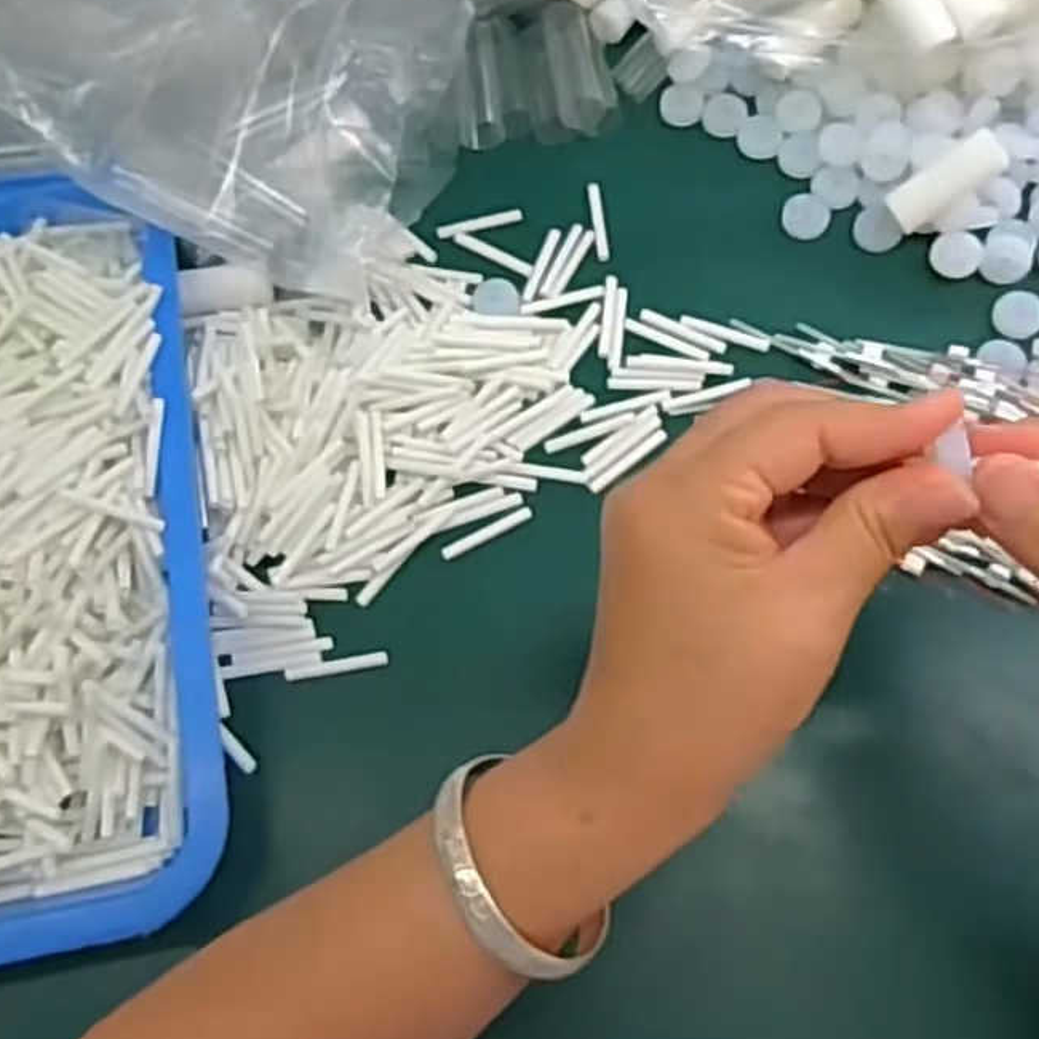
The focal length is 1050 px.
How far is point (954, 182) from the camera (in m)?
0.451
